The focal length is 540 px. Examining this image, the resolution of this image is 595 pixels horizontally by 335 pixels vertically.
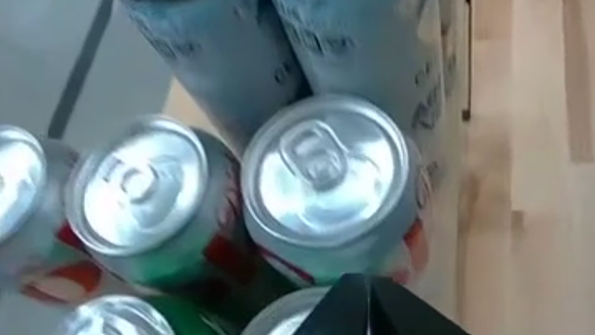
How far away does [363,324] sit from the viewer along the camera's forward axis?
0.260ft

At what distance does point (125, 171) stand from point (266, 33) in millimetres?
71

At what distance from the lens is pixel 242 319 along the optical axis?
22.0cm

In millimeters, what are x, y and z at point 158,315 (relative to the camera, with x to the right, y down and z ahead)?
(-42, 45, 160)

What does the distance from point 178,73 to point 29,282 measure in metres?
0.10

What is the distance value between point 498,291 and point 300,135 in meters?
0.28

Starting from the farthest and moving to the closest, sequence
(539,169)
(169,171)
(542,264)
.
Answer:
(539,169) → (542,264) → (169,171)

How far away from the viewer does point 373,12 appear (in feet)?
0.55

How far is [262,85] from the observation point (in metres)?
0.22

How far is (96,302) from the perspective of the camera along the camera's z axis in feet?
0.54

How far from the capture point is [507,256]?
0.40 m

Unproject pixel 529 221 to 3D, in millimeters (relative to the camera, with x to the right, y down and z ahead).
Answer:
(180, 42, 408)

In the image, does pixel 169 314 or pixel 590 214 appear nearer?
pixel 169 314

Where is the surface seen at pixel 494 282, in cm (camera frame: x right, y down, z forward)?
(14.9, 8.7, 39.4)

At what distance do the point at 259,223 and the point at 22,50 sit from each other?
215.5 cm

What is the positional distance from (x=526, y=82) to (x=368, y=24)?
347 mm

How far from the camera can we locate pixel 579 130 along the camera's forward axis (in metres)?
0.43

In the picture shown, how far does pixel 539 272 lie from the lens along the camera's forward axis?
1.272 feet

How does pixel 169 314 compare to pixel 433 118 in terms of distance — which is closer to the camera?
pixel 169 314

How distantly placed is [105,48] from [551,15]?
5.561 ft

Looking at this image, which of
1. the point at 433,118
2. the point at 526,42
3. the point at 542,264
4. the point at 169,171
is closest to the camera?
the point at 169,171

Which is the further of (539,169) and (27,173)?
(539,169)

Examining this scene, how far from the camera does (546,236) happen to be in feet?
1.31
